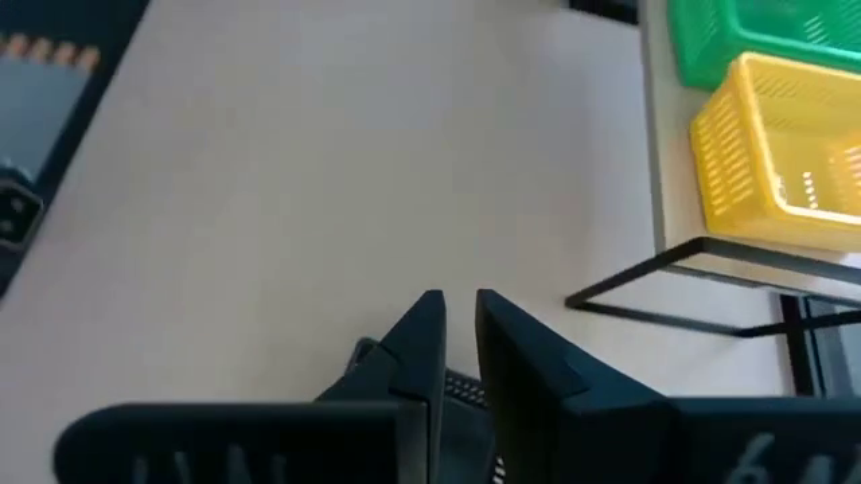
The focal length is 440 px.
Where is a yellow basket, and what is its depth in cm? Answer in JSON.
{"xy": [775, 128], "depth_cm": 32.1}
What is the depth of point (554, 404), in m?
0.061
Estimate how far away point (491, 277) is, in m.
0.426
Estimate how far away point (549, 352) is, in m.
0.073
